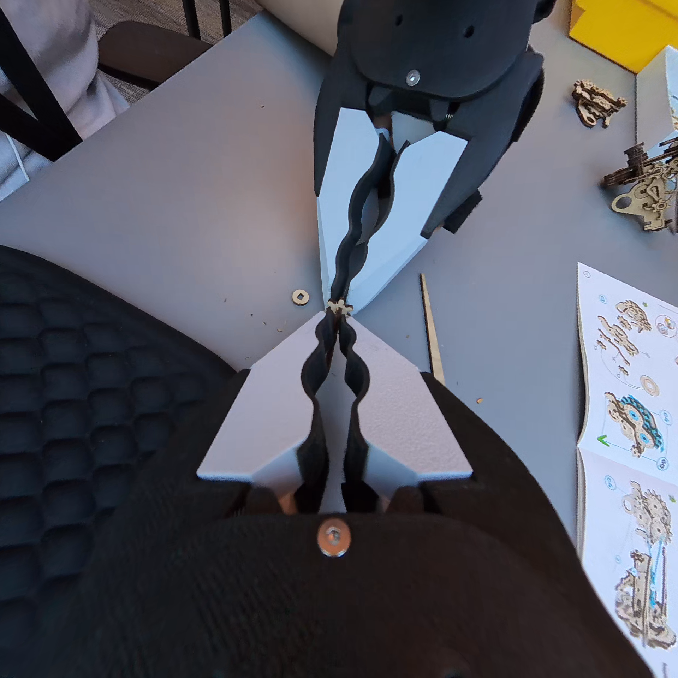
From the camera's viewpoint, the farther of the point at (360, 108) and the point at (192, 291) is the point at (192, 291).
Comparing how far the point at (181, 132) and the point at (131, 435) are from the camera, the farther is the point at (181, 132).
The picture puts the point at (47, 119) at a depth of 165 millimeters.
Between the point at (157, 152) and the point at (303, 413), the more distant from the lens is the point at (157, 152).
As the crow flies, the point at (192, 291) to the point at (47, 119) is 133 millimeters.
